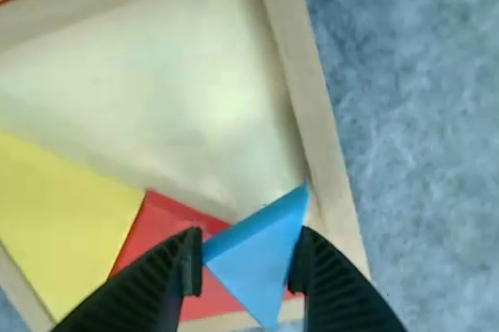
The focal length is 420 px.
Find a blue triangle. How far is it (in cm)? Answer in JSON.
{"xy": [249, 255], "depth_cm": 10.9}
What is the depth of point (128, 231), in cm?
13.0
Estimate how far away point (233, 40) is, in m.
0.11
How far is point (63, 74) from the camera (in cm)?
11.8
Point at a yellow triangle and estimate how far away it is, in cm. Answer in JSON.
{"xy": [61, 217], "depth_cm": 12.9}
